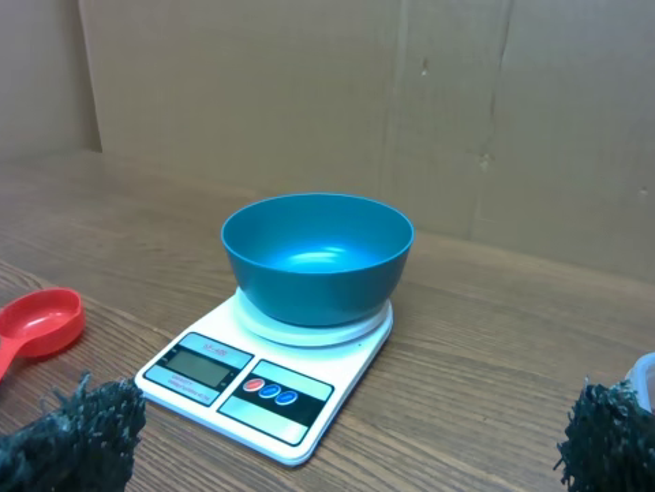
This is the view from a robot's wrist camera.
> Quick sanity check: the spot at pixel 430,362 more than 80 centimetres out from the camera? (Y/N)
N
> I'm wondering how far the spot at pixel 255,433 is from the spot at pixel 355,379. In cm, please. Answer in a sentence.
The Euclidean distance from the spot at pixel 355,379 to the spot at pixel 255,433 measures 8.4 centimetres.
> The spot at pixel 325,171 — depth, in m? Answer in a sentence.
Relative to the camera, the spot at pixel 325,171 sits at a depth of 0.717 metres.
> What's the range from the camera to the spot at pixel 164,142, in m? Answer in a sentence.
The spot at pixel 164,142 lies at roughly 0.886 metres from the camera.
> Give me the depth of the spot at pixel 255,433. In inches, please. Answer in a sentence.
Along the camera's viewing axis, the spot at pixel 255,433 is 11.8 inches out.
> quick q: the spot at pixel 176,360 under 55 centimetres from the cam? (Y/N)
Y
